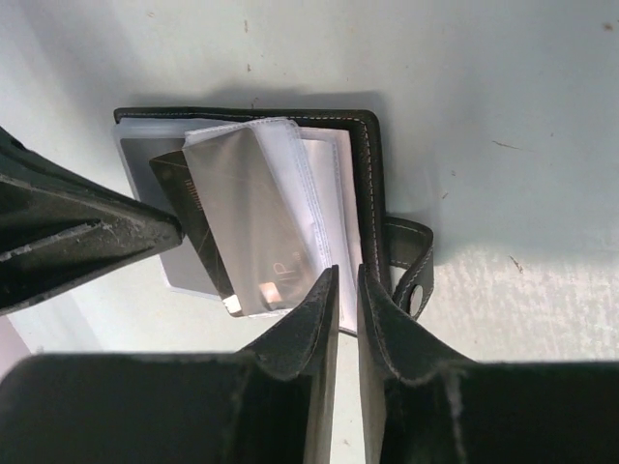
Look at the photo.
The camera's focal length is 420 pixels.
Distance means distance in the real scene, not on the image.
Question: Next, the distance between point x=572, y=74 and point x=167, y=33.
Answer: 16.3 cm

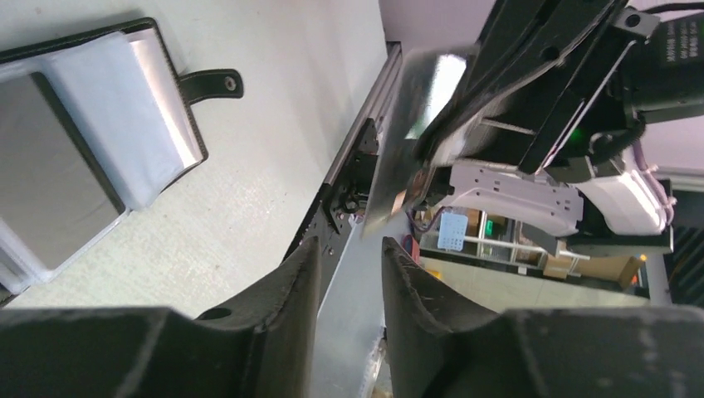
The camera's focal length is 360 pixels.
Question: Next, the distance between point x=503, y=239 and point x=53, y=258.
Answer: 427.1 cm

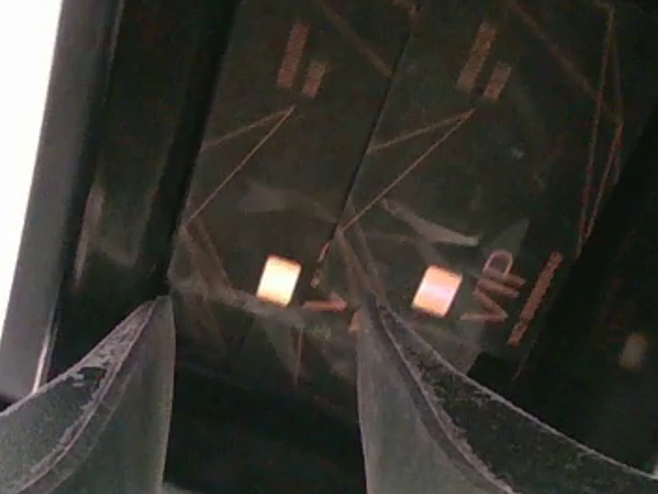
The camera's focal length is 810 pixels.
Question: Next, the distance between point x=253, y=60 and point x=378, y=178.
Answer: 4.0 cm

